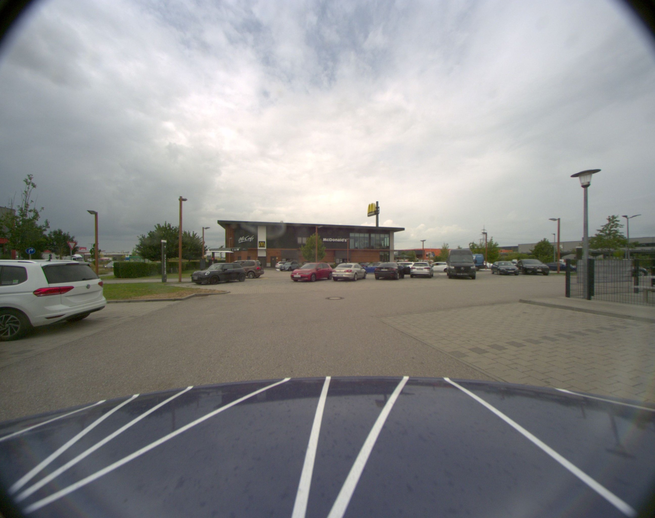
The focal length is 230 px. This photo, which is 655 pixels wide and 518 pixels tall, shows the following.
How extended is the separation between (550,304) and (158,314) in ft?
39.5

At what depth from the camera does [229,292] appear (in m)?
12.2

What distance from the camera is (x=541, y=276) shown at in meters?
21.3

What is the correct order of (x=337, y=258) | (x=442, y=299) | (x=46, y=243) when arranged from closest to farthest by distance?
(x=442, y=299), (x=46, y=243), (x=337, y=258)

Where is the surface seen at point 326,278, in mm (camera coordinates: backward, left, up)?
(-18744, 186, -1364)

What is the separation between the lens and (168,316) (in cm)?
712

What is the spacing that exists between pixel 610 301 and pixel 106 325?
48.8ft

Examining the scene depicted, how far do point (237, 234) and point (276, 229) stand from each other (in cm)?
786

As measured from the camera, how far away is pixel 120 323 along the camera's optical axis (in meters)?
6.39

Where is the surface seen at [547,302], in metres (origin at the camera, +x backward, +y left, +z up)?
(-7.08, -6.74, -1.27)

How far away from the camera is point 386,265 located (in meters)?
18.3

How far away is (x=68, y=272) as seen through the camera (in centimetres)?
546

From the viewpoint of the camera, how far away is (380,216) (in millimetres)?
72524

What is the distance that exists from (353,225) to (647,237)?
298 ft

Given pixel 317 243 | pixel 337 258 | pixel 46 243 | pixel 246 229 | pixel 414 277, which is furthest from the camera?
pixel 337 258

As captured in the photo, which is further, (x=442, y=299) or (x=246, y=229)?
(x=246, y=229)

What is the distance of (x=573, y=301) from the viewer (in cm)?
717

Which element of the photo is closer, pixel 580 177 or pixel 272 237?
pixel 580 177

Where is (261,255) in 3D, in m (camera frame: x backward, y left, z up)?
(-47.78, 13.91, 1.22)

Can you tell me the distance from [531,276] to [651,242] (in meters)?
89.1

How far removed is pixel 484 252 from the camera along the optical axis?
37874 millimetres

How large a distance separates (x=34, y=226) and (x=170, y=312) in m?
11.0

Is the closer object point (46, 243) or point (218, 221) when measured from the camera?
point (46, 243)
